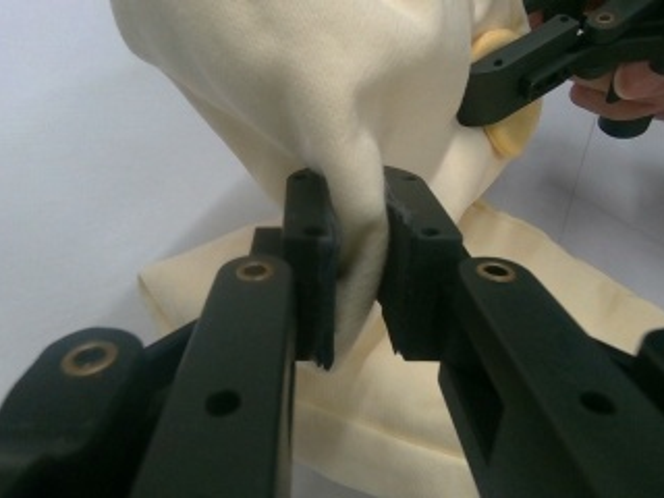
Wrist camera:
Which is farther from the spot the photo was taken from, pixel [536, 148] or the fabric @ [337, 94]?
A) the fabric @ [337, 94]
B) pixel [536, 148]
Answer: B
Guess how far pixel [449, 291] is from the lens.
A) 3.2 inches
B) 5.3 inches
C) 8.7 inches
Answer: A
Between the fabric @ [337, 94] and pixel [449, 291], how far is it?
A) 8.4 inches
B) 3.8 inches
C) 1.8 inches
Answer: C
From this vantage point, how far off is pixel [320, 245]?
A) 8.2 inches
B) 5.1 inches
C) 2.0 inches
D) 3.2 inches
Answer: D
closest to cam between pixel [357, 318] and pixel [314, 434]?
A) pixel [357, 318]
B) pixel [314, 434]
Answer: A
Which would the camera see as farther away: pixel [501, 140] or pixel [187, 223]?
A) pixel [187, 223]
B) pixel [501, 140]
Answer: A
